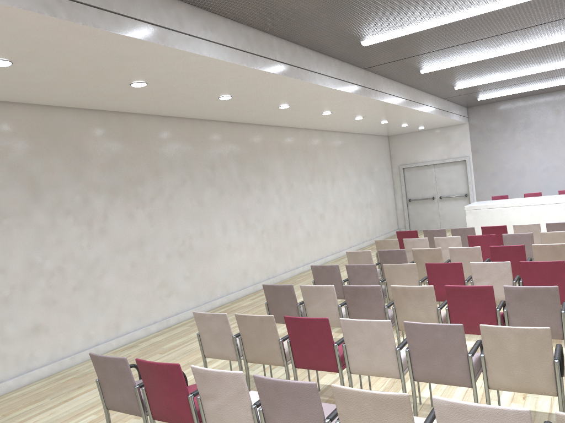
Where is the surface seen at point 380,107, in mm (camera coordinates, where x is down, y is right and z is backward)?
(-2202, 2076, -10315)

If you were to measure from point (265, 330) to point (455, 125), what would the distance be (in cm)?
1375

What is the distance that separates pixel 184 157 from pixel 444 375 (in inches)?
244

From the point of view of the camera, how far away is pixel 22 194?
20.3ft

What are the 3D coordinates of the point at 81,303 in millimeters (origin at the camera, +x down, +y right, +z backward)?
(1265, -2783, -6772)

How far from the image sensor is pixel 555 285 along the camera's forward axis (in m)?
5.42

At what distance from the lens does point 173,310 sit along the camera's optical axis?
8.20m

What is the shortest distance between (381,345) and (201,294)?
538cm

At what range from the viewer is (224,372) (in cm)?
316

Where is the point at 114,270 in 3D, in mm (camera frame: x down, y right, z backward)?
(867, -2497, -7273)

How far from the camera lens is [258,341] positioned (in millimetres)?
4591

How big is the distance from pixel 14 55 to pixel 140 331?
451 centimetres

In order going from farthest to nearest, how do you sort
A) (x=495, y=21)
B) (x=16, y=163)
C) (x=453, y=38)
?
1. (x=453, y=38)
2. (x=495, y=21)
3. (x=16, y=163)

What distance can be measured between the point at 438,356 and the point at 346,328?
753 millimetres

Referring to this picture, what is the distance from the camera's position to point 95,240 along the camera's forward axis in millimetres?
7040

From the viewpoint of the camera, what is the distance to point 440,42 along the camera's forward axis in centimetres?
757

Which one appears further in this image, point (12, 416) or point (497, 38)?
point (497, 38)

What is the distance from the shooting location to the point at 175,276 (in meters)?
8.29

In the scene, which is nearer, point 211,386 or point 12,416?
point 211,386

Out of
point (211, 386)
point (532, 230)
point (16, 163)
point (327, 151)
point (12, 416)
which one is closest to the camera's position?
point (211, 386)

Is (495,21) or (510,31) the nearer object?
(495,21)

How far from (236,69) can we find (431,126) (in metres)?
11.3

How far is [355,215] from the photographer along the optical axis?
576 inches
